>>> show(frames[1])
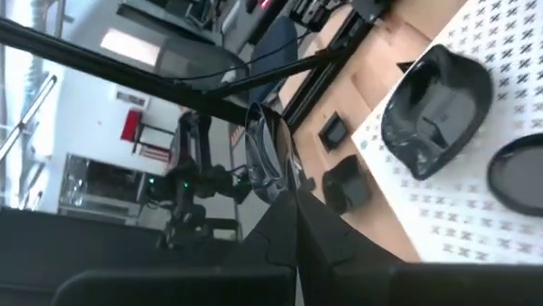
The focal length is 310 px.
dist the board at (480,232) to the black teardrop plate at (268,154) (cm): 15.9
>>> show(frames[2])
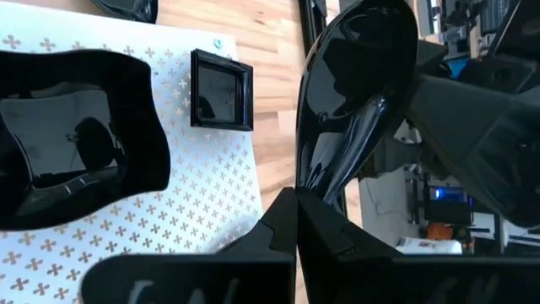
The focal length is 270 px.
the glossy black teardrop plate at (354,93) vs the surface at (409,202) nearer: glossy black teardrop plate at (354,93)
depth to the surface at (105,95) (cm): 18.2
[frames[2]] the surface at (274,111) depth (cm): 51.9
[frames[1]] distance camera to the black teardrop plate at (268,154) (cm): 15.2
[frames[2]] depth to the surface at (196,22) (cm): 39.8
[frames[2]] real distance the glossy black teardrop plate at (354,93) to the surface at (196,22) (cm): 35.4
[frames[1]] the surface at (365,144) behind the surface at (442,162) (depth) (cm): 10.3
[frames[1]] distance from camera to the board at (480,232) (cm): 20.4
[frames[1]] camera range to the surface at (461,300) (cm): 3.6
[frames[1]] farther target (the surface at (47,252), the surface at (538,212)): surface at (47,252)
